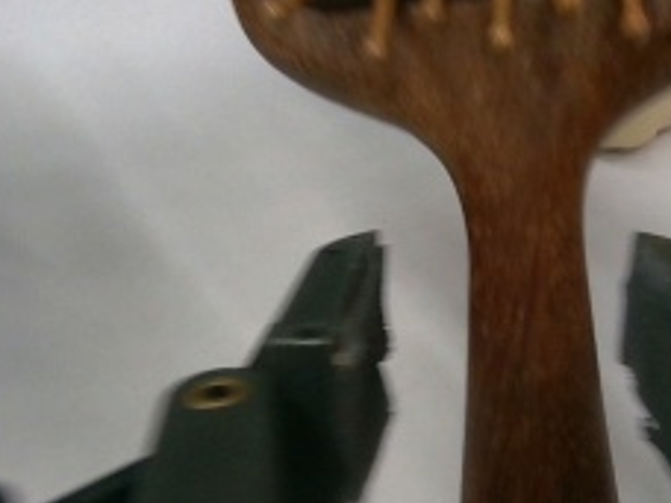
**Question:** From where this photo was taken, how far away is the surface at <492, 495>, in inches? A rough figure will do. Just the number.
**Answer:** 3

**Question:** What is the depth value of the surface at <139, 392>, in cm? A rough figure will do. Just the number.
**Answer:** 22

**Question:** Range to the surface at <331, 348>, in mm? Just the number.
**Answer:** 75

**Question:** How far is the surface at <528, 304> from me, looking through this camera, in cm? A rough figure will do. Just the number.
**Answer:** 8

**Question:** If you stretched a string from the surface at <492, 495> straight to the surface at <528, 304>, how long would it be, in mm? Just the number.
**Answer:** 25

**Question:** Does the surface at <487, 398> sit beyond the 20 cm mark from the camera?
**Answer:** nope

